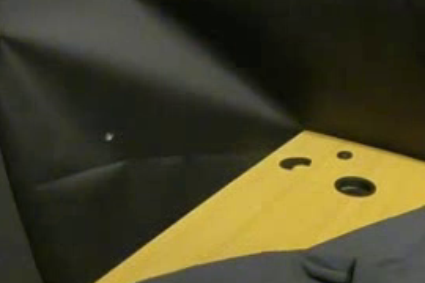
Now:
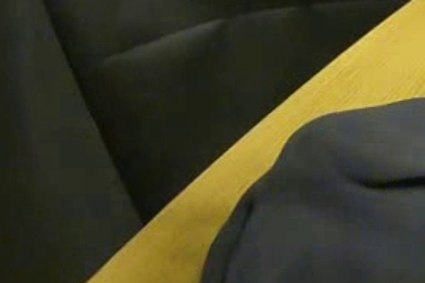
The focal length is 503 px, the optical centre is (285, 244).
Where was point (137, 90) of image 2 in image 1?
[58, 209]
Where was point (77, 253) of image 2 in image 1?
out of view
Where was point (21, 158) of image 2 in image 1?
out of view
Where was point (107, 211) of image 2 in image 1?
out of view
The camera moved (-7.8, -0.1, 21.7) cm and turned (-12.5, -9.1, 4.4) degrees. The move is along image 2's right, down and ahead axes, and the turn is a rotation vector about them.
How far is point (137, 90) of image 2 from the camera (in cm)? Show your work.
In image 1: (58, 209)
Lens distortion: too large to triangulate
Depth by eye ≈ 53.0 cm
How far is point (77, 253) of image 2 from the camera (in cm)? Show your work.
In image 1: out of view, so can't triangulate
Depth by eye ≈ 55.3 cm
